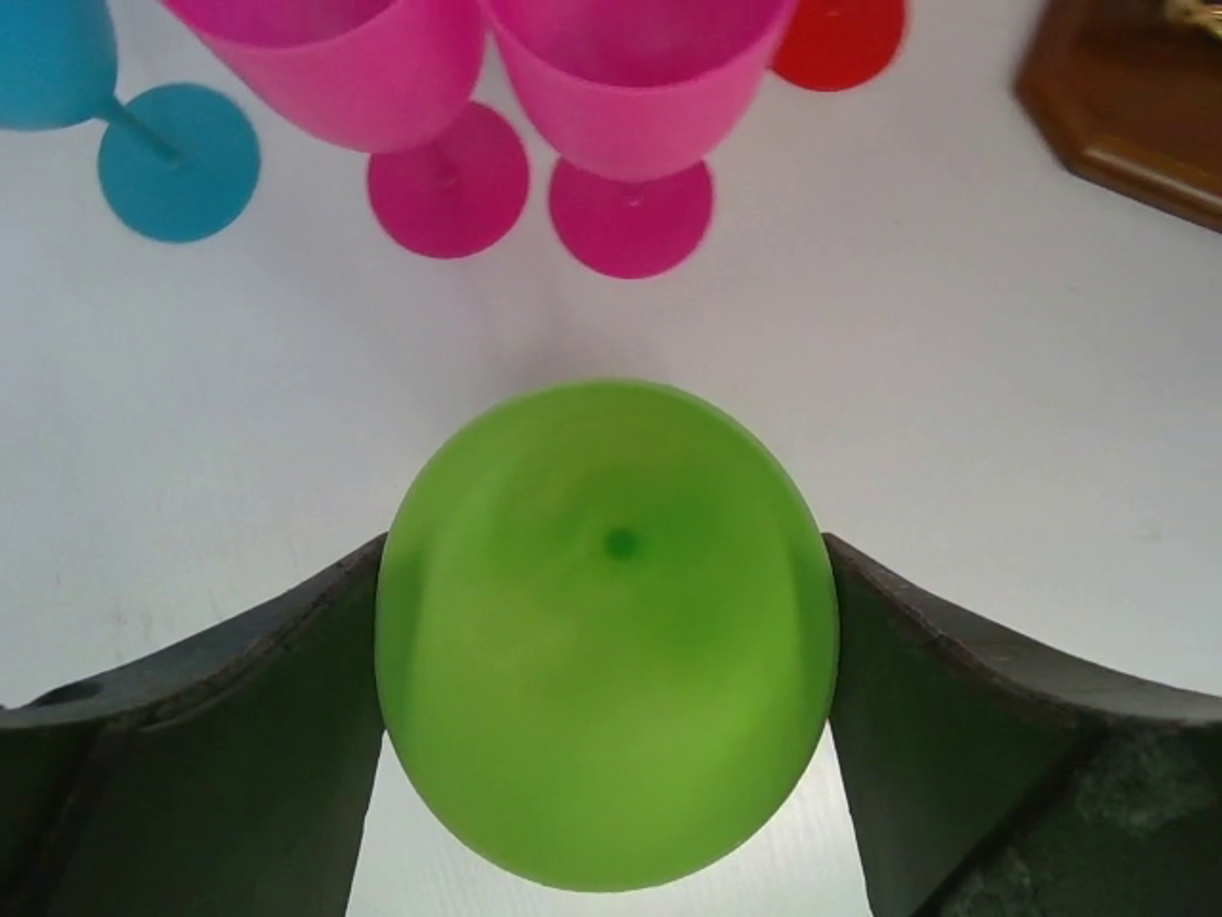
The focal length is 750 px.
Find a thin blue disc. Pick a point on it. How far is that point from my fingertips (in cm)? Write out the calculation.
Where the fingertips would meet: at (605, 552), depth: about 14.9 cm
Thin blue disc: at (184, 195), depth: about 33.8 cm
Ahead = object depth - fingertip depth = 33.8 - 14.9 = 18.9 cm
Right of the fingertips: about -19.6 cm
Down from the fingertips: about -14.0 cm
Total distance = sqrt(ahead^2 + right^2 + down^2) = sqrt(18.9^2 + (-19.6)^2 + (-14.0)^2) = 30.6 cm
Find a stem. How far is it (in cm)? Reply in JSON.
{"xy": [117, 115], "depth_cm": 29.0}
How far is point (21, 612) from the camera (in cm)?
33.1
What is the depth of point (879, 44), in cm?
33.7
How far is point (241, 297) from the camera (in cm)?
33.7
